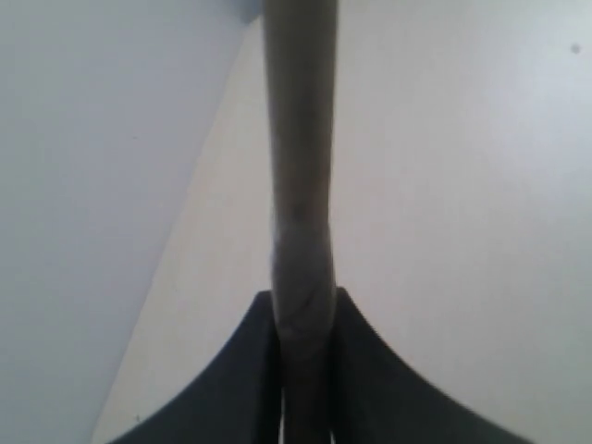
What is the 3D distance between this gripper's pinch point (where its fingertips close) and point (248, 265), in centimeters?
24.3

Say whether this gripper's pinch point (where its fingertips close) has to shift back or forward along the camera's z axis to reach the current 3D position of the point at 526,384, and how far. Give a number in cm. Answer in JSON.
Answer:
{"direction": "forward", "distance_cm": 6.0}

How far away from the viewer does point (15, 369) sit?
1.116 feet

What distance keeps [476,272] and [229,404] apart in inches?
7.09

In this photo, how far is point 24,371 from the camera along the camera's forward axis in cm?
34.5

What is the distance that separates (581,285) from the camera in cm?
18.6

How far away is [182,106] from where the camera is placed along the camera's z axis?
557mm

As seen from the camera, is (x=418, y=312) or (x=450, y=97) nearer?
(x=418, y=312)

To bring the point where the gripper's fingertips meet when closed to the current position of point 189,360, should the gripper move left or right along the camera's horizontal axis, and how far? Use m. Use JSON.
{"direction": "left", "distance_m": 0.079}

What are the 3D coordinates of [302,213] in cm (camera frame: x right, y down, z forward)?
(0.2, 0.2, 8.2)

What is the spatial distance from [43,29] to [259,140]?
0.23m

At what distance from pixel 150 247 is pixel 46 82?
7.12 inches

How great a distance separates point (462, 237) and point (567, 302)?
6.0 centimetres

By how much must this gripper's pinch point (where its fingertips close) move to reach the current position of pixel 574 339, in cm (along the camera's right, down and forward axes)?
(10.6, 2.1, 5.7)

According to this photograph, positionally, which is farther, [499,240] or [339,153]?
[339,153]

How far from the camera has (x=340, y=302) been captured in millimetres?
105

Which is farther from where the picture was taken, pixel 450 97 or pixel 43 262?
pixel 43 262

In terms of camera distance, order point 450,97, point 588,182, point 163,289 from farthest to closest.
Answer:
point 163,289
point 450,97
point 588,182

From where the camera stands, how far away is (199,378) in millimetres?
78

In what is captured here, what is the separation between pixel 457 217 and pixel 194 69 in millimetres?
445

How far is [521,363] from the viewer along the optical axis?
185 millimetres

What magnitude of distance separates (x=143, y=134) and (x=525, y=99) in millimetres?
378

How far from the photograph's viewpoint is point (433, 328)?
0.22 m

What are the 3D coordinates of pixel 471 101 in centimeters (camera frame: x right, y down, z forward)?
(11.2, -6.4, 29.1)

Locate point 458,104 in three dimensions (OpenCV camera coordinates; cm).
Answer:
(10.7, -6.3, 29.8)

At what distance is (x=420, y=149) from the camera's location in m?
0.30

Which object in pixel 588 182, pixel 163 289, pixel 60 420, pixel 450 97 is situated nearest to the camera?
pixel 588 182
